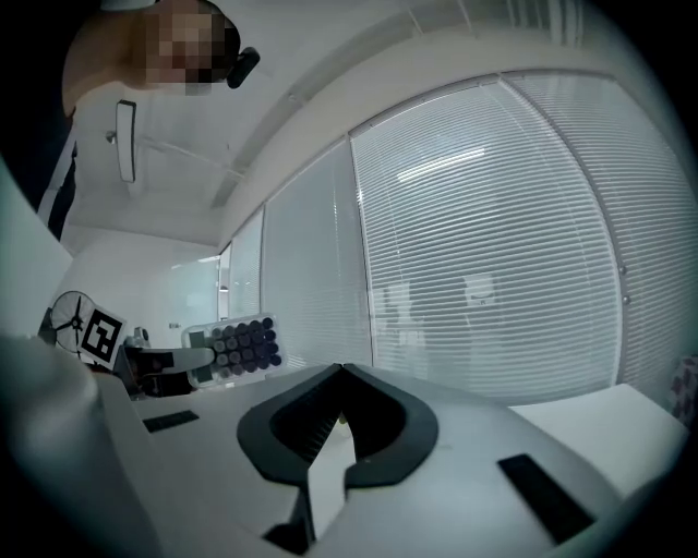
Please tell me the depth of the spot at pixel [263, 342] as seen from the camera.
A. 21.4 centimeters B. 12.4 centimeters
A
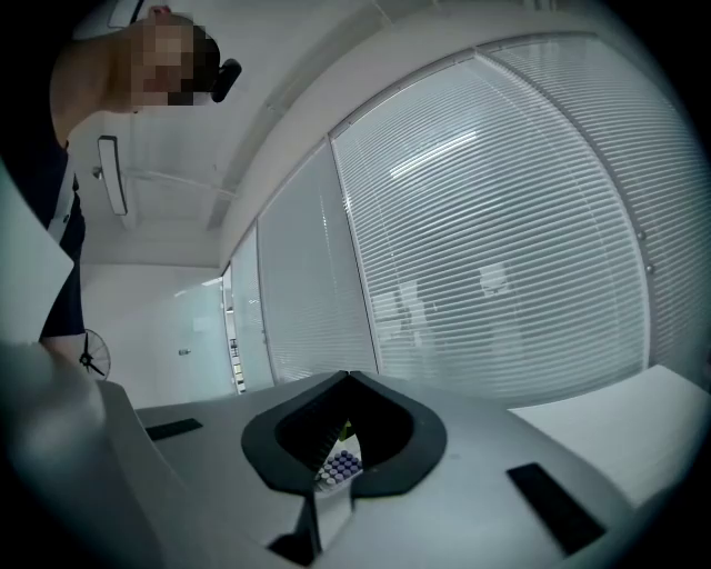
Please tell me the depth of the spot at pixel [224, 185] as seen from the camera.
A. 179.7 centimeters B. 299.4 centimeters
A
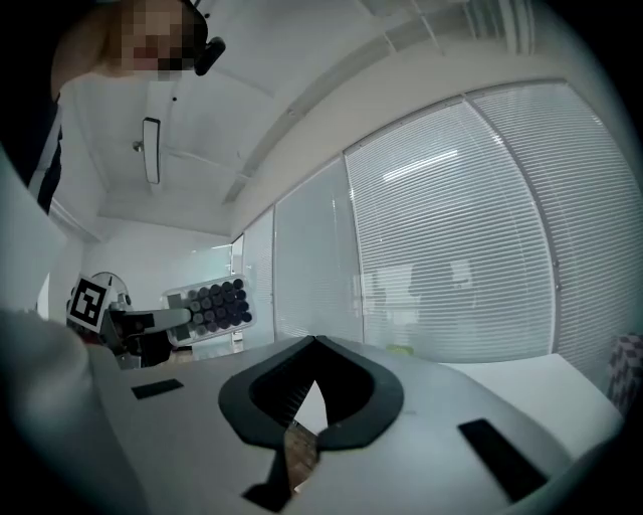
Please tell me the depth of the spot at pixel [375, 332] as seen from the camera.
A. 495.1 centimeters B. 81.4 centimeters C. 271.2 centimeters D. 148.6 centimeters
B
